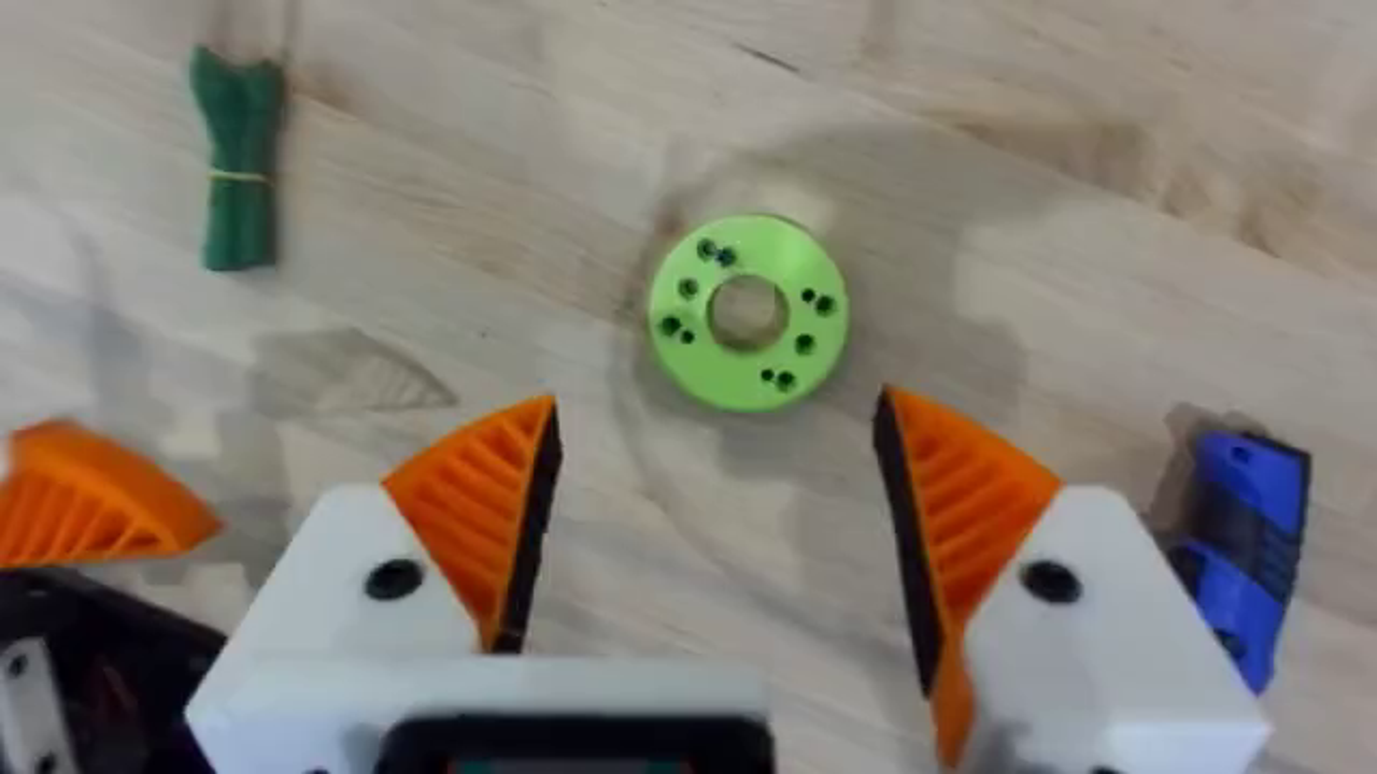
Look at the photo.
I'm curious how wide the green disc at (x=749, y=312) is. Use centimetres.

8.9 cm

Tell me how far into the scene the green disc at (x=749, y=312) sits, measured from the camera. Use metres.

0.369 m

